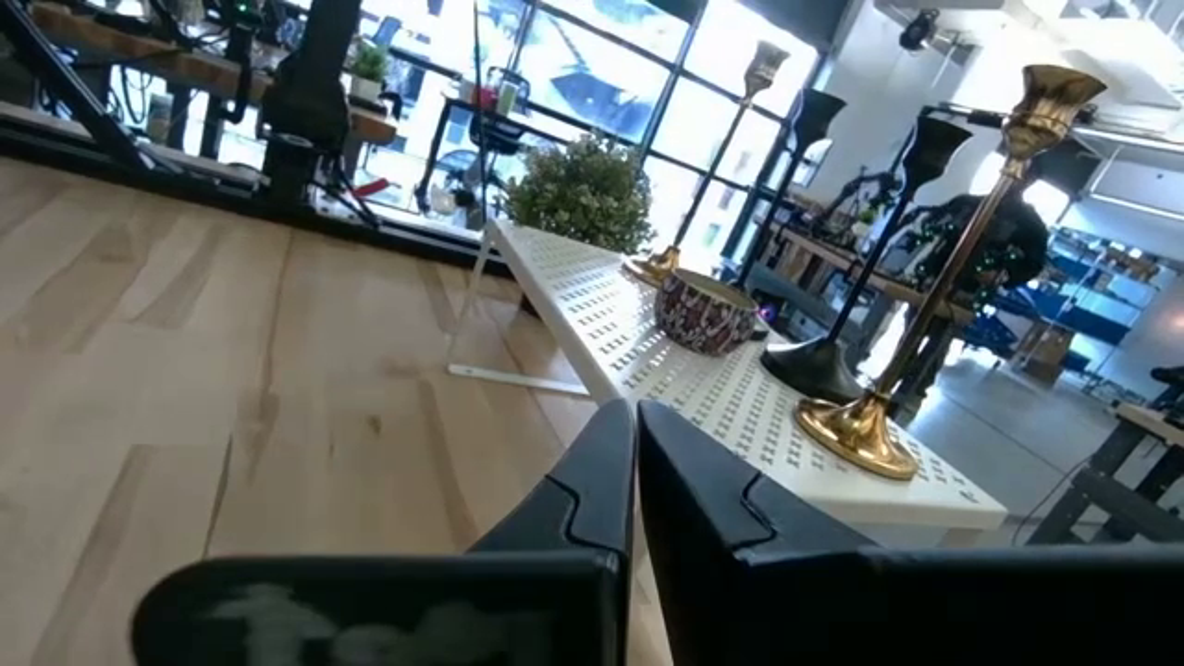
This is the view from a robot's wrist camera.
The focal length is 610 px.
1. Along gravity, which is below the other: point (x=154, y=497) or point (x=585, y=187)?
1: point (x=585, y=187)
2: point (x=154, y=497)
2
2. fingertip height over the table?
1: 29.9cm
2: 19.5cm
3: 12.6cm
2
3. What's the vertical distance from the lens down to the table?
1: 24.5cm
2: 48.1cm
1
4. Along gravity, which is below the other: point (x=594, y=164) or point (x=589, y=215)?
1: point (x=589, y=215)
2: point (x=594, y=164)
1
